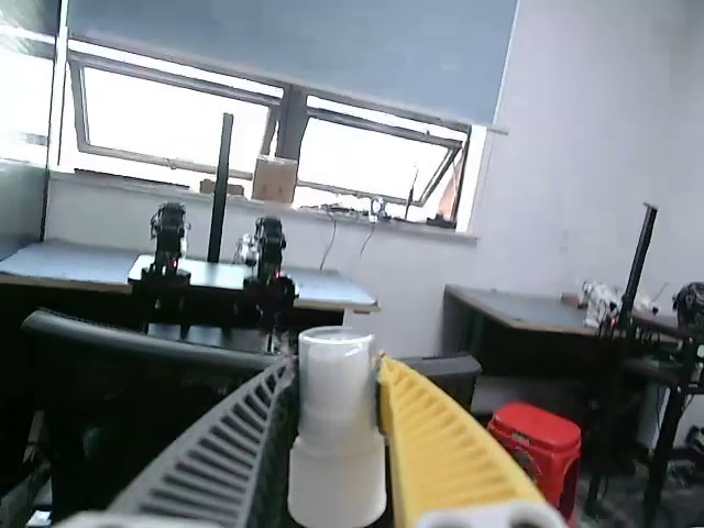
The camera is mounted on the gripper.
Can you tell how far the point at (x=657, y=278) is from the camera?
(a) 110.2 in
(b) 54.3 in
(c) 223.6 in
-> (a) 110.2 in
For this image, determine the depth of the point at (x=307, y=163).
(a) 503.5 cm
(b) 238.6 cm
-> (b) 238.6 cm
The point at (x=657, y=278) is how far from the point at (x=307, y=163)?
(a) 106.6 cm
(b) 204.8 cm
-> (b) 204.8 cm
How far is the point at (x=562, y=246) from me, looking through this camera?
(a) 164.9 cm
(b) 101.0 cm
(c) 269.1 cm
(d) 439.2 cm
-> (c) 269.1 cm
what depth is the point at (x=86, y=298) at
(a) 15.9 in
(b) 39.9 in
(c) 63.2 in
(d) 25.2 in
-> (c) 63.2 in
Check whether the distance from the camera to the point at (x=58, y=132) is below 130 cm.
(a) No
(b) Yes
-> (a) No
